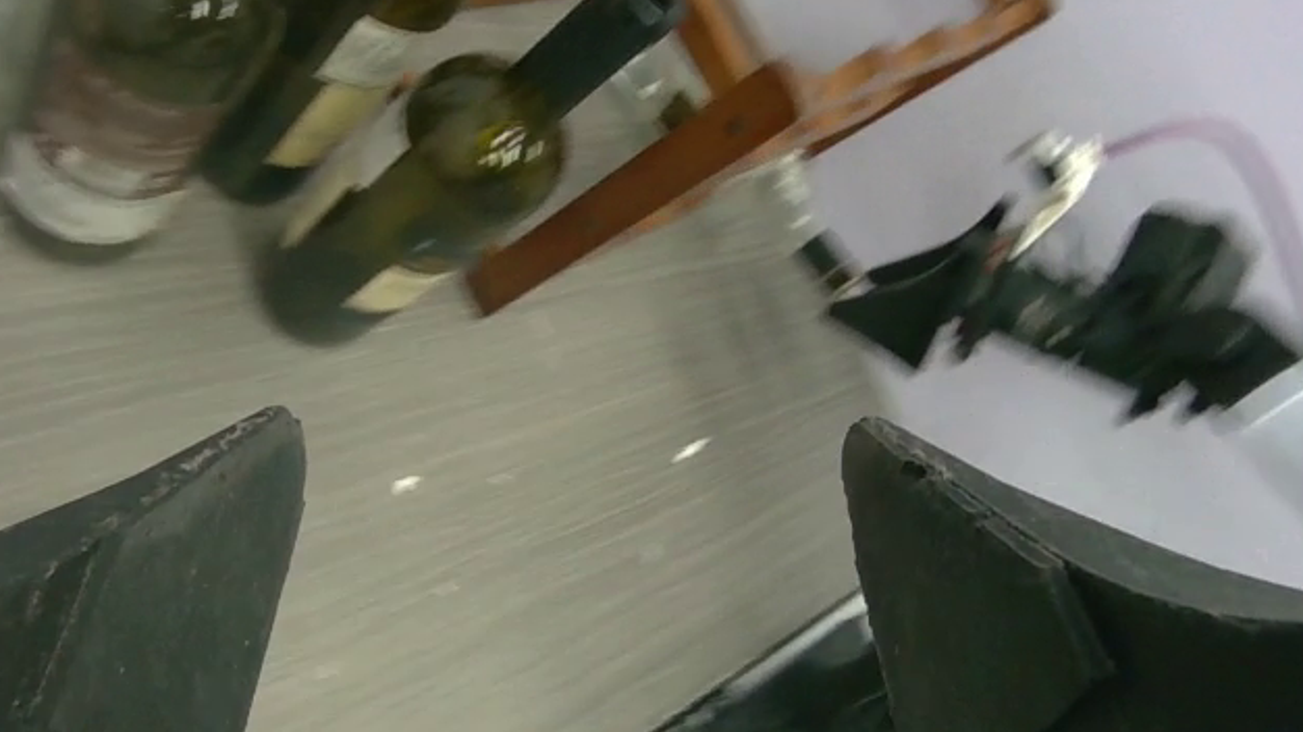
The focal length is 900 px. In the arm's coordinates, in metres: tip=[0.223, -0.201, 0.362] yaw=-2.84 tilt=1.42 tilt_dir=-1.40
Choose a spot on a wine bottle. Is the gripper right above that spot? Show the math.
Wine bottle: at (381, 238)
Spot straight below the gripper: (66, 660)
Gap right in the image: about 0.056 m
Gap up in the image: about 0.169 m
Image right, in the arm's axes = (cos(yaw), sin(yaw)) = (cos(-2.84), sin(-2.84)) = (-0.955, -0.297)
Image up, in the arm's axes = (-sin(yaw), cos(yaw)) = (0.297, -0.955)
Move = gap right * image right + gap up * image up = 0.056 * (-0.955, -0.297) + 0.169 * (0.297, -0.955) = (-0.003, -0.178) m
Target = tip + move = (0.223, -0.201) + (-0.003, -0.178) = (0.220, -0.379) m
Distance to move = sqrt((-0.003)^2 + (-0.178)^2) = 0.178 m
Lined up (within 0.02 m)? 0.178 >= 0.02, so no
